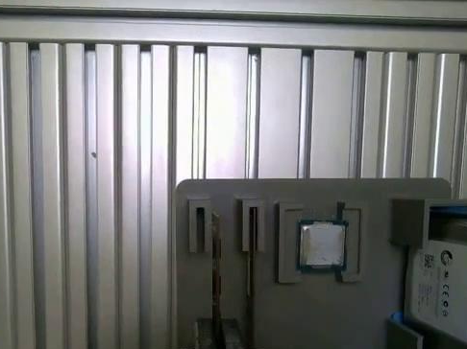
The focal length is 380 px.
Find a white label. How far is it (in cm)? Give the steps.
Pixel: (453, 274)
Opposite edges: (452, 243), (452, 335)
Size in pixels = 335 - 243 = 92 px
Actual size ≈ 5.7 cm
Distance from the camera = focal length · actual size / size in pixels = 380 · 5.7 / 92 = 23.5 cm
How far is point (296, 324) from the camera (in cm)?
28.3
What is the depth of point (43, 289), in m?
0.284
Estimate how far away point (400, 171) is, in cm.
28.4
